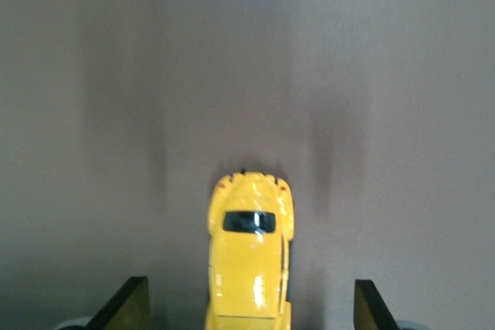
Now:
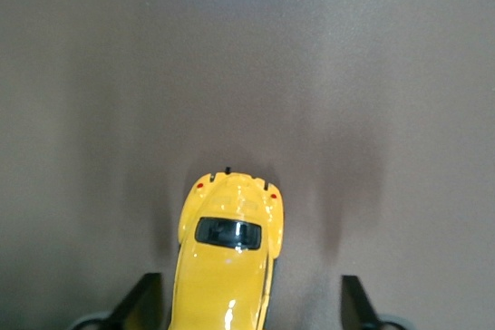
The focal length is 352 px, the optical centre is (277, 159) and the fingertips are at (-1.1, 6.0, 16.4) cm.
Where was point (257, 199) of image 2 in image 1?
[269, 193]
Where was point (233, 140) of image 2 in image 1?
[244, 143]
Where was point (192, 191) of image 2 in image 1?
[215, 191]
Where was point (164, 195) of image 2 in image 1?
[191, 196]
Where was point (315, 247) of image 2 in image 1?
[323, 229]
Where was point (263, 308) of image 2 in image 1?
[284, 281]
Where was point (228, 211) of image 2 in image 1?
[247, 204]
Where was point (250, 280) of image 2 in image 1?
[270, 259]
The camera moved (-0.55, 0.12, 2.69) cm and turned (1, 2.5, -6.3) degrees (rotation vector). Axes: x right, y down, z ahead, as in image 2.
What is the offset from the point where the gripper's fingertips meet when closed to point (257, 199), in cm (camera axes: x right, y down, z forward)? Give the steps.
Match in image 1: (269, 193)
Lens distortion: small
Without the rotation = (269, 193) rotated by (-1, -2.5, 6.3) degrees = (250, 197)
Shift in x = 250 - 257 = -7 px, too small to triangulate
Depth by eye ≈ 15.1 cm
Right of the camera = (x - centre x) · depth / focal length = (257 - 277) · 15.1 / 352 = -0.9 cm
Down from the camera = (y - centre y) · depth / focal length = (199 - 159) · 15.1 / 352 = 1.7 cm
From the fingertips = (right, down, depth) - fingertips = (-0.9, 1.7, 15.1) - (-1.1, 6.0, 16.4) = (0.2, -4.3, -1.3) cm
Would the fingertips close on that exact spot? no
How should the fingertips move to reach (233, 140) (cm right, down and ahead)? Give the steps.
Match in image 1: (244, 143)
Lens distortion: small
Without the rotation = (244, 143) rotated by (-1, -2.5, 6.3) degrees = (230, 145)
Shift in y = 145 - 140 = 5 px, too small to triangulate
Depth by eye ≈ 16.5 cm
Right of the camera = (x - centre x) · depth / focal length = (233 - 277) · 16.5 / 352 = -2.1 cm
Down from the camera = (y - centre y) · depth / focal length = (140 - 159) · 16.5 / 352 = -0.9 cm
From the fingertips = (right, down, depth) - fingertips = (-2.1, -0.9, 16.5) - (-1.1, 6.0, 16.4) = (-1.0, -6.9, 0.1) cm
Would the fingertips close on that exact spot? no
